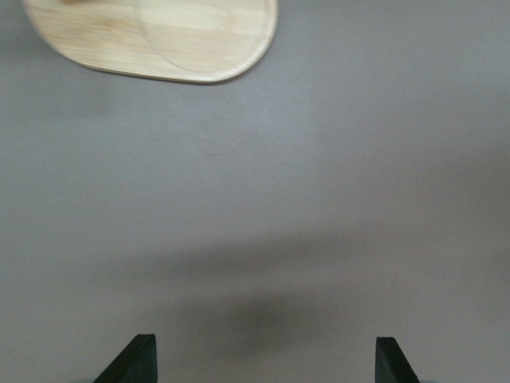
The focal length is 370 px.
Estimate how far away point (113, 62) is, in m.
0.334
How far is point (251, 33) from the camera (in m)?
0.346
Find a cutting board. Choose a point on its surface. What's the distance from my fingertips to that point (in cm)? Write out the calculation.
Where the fingertips would meet: pixel (267, 343), depth ≈ 16.4 cm
Cutting board: pixel (186, 25), depth ≈ 33.9 cm
Forward = object depth − fingertip depth = 33.9 − 16.4 = 17.5 cm
Right of the fingertips ≈ -8.5 cm
Down from the fingertips ≈ -22.5 cm
Distance = √(forward² + right² + down²) = √(17.5² + (-8.5)² + (-22.5)²) = 29.7 cm
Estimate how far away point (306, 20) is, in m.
0.359
